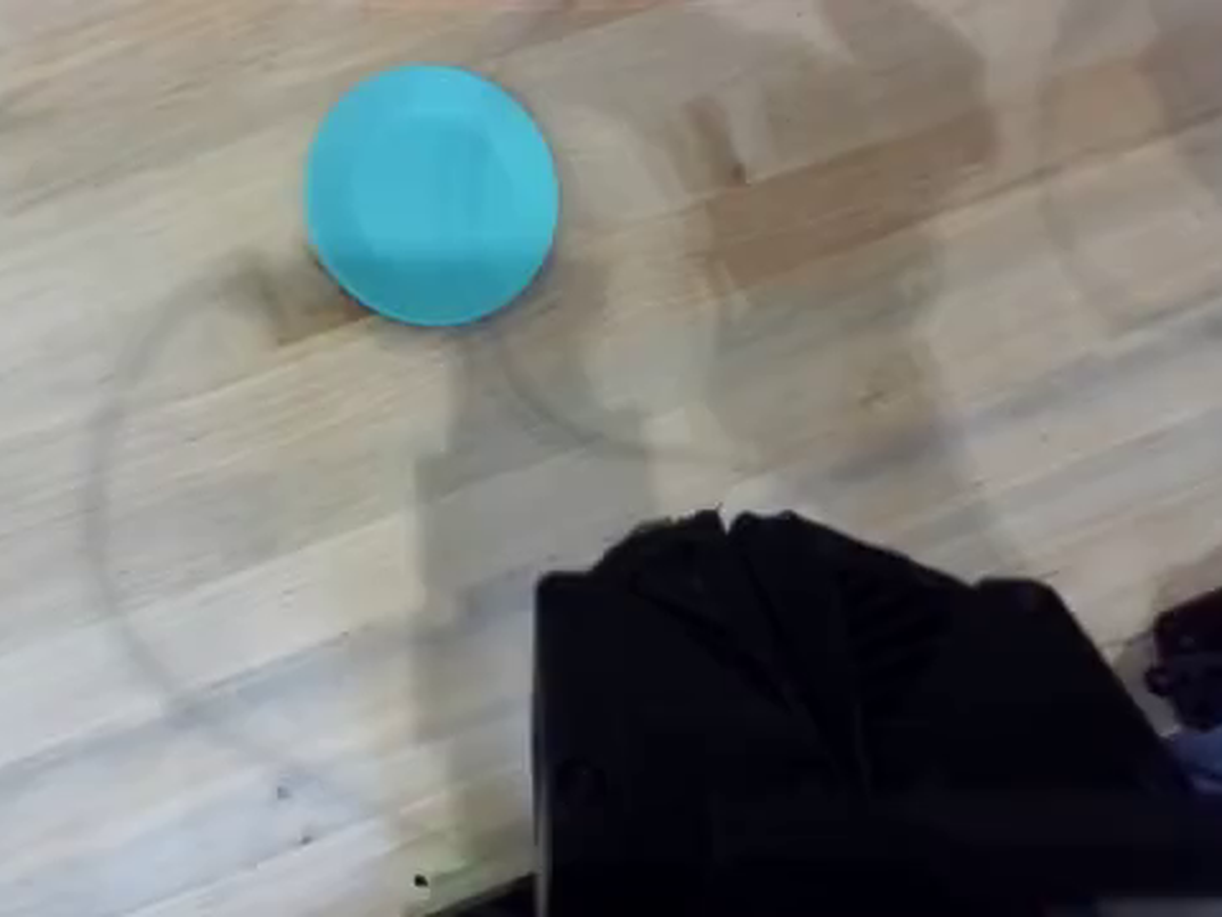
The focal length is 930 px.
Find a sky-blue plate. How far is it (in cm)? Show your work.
Location: (434, 194)
Edge pixels: (432, 67), (432, 324)
Span in the image = 324 - 67 = 257 px
Physical span ≈ 11.4 cm
Depth = focal length · physical span / span in the image = 930 · 11.4 / 257 = 41.3 cm
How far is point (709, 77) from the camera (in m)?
0.441
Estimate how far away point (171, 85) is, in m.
0.409
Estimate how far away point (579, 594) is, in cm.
16.2
